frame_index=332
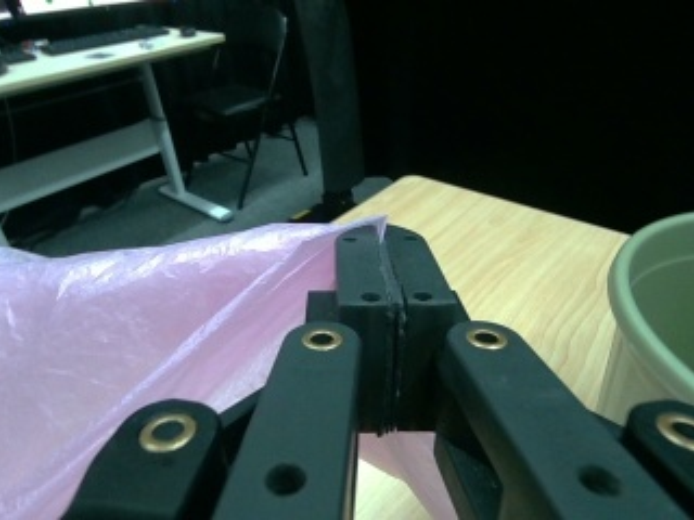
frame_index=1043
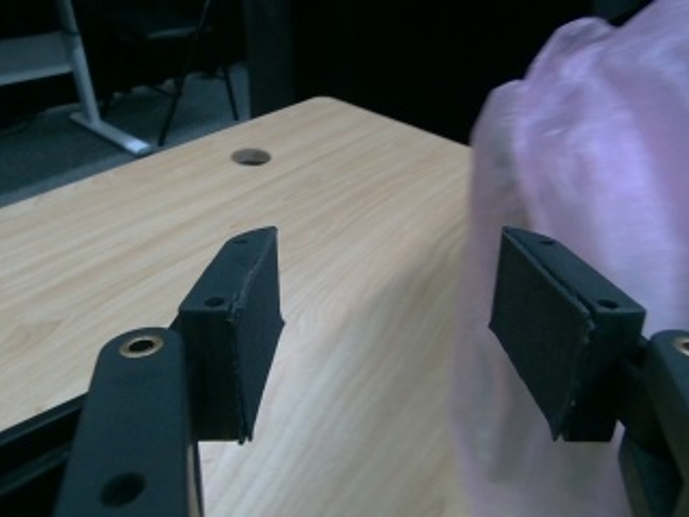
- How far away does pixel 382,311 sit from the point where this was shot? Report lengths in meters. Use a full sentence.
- The camera is separated from pixel 382,311 by 0.39 m.
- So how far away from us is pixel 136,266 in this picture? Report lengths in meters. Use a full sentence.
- From the viewpoint of this photo, pixel 136,266 is 0.41 m away.
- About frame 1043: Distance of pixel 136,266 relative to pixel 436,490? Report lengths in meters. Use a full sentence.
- A string stretched from pixel 436,490 to pixel 136,266 would measure 0.30 m.
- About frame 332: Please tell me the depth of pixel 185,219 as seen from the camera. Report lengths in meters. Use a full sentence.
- The estimated depth of pixel 185,219 from the camera is 2.07 m.
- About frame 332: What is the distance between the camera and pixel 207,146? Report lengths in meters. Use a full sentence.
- The distance from the camera to pixel 207,146 comes out to 2.54 m.
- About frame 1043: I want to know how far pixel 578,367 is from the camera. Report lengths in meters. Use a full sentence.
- The image puts pixel 578,367 at a depth of 0.08 m.
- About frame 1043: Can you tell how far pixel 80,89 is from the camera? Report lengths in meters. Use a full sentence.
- By my estimate, pixel 80,89 is 1.95 m from the camera.
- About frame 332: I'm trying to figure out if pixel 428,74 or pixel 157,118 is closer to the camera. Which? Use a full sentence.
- Between pixel 428,74 and pixel 157,118, the one that comes first in depth is pixel 428,74.
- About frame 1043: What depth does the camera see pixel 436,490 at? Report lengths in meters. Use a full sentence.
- From the lens, pixel 436,490 is about 0.28 m away.
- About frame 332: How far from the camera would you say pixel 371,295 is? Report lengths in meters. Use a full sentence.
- Seen from the camera, pixel 371,295 lies at a depth of 0.08 m.
